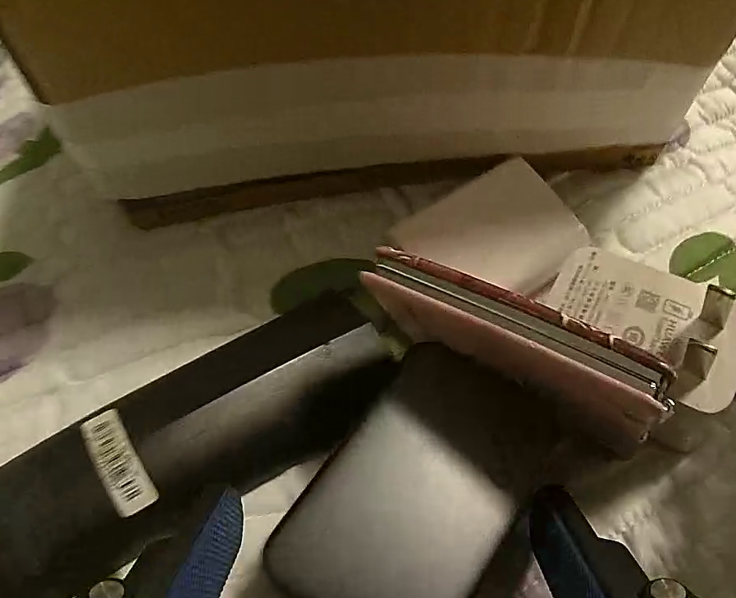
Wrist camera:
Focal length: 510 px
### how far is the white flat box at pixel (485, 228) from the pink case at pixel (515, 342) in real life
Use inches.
2.7 inches

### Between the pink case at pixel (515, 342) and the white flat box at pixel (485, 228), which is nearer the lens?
the pink case

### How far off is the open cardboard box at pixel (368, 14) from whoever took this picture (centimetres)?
10.7 centimetres

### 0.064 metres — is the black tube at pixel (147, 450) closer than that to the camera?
nope

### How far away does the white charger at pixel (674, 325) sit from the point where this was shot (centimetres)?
9.4 centimetres

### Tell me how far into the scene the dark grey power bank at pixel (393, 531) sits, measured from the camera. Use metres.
0.092 metres

